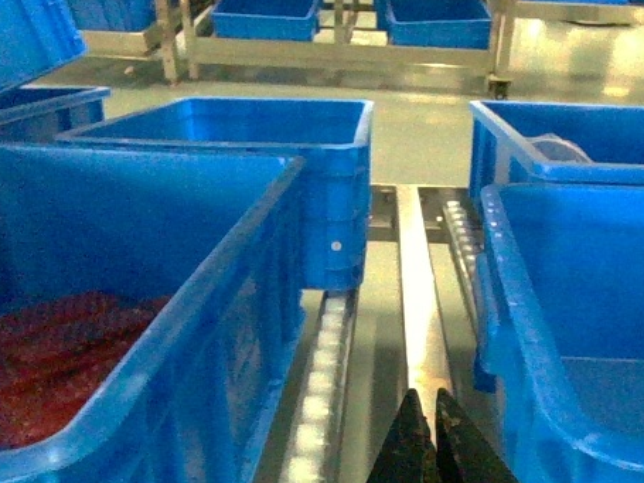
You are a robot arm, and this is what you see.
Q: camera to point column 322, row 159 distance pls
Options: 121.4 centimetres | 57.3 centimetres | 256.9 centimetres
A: 57.3 centimetres
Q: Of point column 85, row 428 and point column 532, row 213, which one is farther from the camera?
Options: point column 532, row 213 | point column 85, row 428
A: point column 532, row 213
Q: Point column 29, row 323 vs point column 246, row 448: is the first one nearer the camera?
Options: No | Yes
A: No
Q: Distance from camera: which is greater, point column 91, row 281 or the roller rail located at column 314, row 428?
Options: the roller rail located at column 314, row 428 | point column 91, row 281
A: point column 91, row 281
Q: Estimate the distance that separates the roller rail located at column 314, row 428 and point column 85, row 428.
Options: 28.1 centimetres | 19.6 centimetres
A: 28.1 centimetres
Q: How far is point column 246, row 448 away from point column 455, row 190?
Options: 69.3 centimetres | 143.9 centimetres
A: 69.3 centimetres
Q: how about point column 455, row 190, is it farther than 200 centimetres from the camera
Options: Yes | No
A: No
